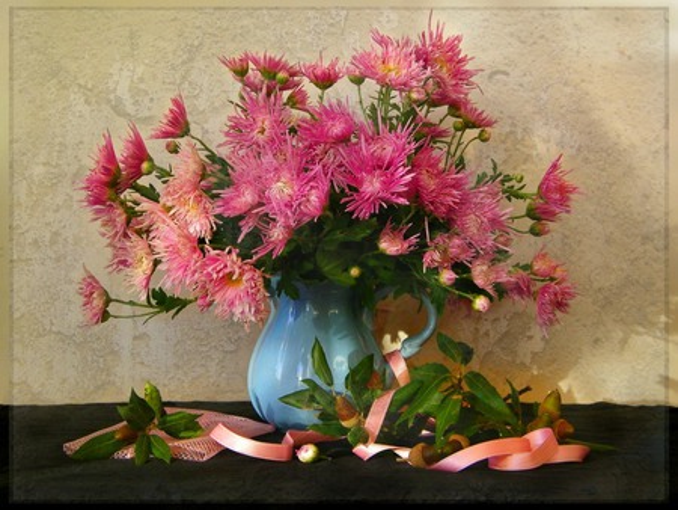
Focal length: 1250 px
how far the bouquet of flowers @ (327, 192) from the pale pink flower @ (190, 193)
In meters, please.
~0.13 m
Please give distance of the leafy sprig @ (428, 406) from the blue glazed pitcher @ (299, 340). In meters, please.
~0.16 m
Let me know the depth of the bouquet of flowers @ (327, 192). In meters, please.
~1.11 m
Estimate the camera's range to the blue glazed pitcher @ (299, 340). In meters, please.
~1.21 m
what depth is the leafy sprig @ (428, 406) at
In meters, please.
~1.11 m
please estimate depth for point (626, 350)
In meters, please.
~1.45 m
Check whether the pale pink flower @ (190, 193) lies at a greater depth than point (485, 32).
no
